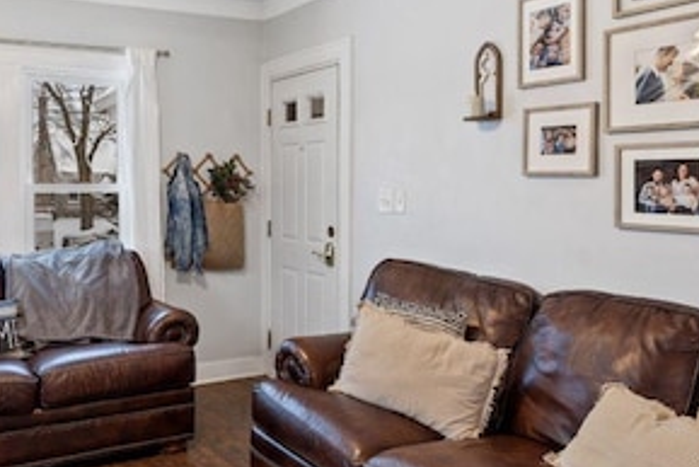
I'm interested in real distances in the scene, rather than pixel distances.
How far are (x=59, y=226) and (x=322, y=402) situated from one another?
8.09 ft

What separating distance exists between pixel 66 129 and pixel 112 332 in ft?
4.62

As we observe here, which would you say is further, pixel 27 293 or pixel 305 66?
pixel 305 66

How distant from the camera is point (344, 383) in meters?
3.06

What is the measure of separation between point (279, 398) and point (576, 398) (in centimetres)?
108

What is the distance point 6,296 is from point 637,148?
3114mm

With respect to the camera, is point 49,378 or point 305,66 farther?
point 305,66

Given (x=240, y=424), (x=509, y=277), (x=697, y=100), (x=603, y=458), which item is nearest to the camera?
(x=603, y=458)

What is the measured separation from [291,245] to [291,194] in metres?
0.34

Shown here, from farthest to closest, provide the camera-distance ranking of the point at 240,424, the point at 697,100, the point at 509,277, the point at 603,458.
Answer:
the point at 240,424, the point at 509,277, the point at 697,100, the point at 603,458

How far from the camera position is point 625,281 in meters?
3.08

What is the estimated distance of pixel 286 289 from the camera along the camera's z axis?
5.03 metres

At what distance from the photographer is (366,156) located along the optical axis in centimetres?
427

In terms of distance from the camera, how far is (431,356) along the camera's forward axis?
113 inches

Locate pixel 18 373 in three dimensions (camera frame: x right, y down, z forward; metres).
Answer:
(-1.52, 0.64, 3.20)

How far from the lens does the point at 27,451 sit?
10.5ft

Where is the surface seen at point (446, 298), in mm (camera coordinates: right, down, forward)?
(394, 282, 3325)

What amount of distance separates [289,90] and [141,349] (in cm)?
213

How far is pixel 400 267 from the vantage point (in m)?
3.66

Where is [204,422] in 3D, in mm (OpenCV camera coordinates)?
(-847, 1086, 4194)

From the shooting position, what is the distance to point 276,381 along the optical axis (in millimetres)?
3159

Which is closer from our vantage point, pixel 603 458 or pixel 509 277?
pixel 603 458

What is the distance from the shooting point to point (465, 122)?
12.1 ft
